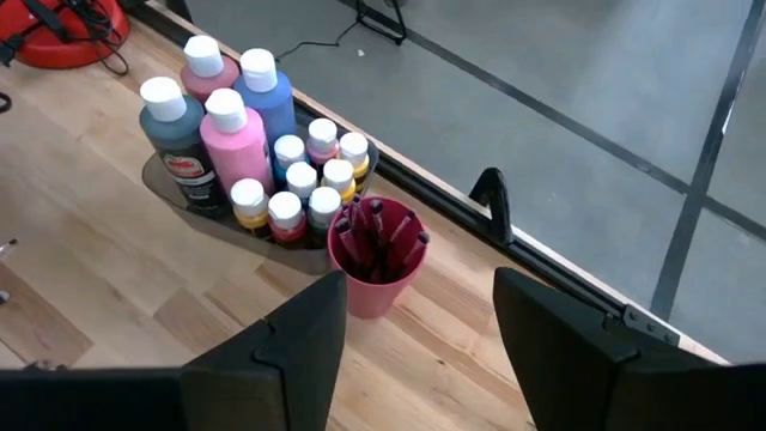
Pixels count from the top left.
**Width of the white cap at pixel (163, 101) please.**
roughly 2.7 cm

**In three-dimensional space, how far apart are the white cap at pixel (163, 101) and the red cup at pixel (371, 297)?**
roughly 22.2 cm

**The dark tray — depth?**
roughly 37.3 cm

